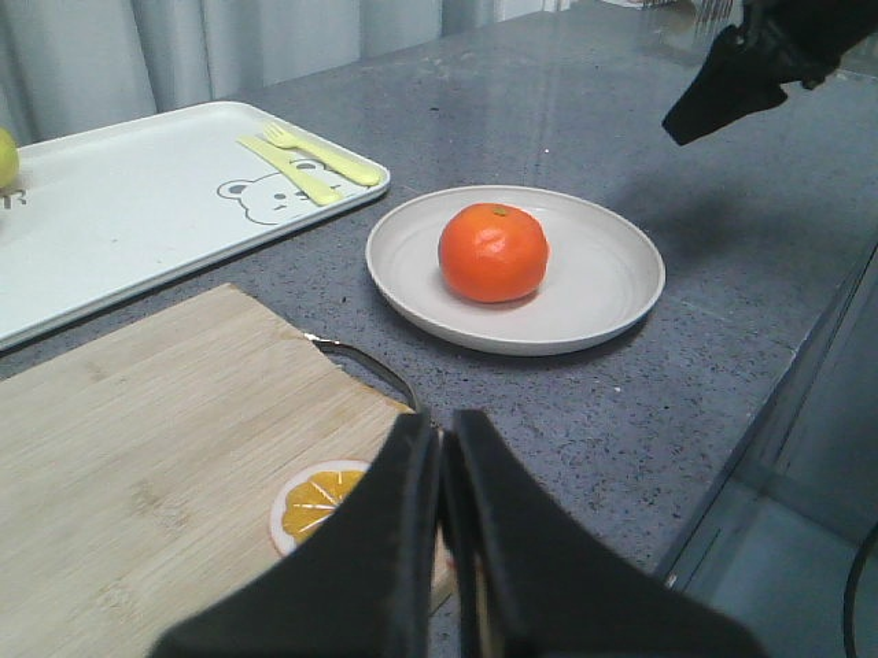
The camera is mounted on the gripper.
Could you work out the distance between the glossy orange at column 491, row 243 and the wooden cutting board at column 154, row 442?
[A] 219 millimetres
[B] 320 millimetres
A

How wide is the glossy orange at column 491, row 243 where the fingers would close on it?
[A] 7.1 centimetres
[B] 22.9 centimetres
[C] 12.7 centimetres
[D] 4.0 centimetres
A

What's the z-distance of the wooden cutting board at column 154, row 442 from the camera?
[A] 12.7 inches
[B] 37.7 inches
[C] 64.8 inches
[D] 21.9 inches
A

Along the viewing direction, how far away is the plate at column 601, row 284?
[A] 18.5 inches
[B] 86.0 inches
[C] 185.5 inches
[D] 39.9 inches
A

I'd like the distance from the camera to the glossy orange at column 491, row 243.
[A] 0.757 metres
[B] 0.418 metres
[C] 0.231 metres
B

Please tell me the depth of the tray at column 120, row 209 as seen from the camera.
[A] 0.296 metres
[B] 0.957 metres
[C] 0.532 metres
C

